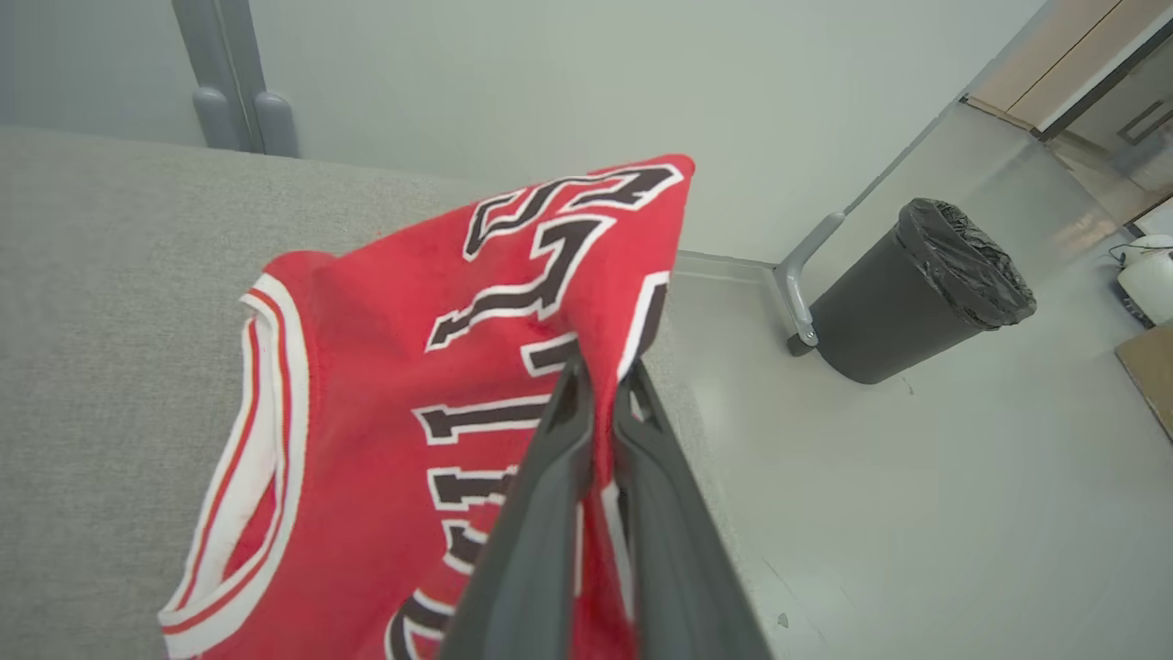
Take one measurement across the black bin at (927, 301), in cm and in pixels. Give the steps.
Physical span: about 37.9 cm
Edges: (854, 379), (989, 238)
Apparent span = sqrt((989 - 854)^2 + (379 - 238)^2) = 195 px
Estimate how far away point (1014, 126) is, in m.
2.664
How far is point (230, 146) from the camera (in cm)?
57.3
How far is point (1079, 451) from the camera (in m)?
1.133
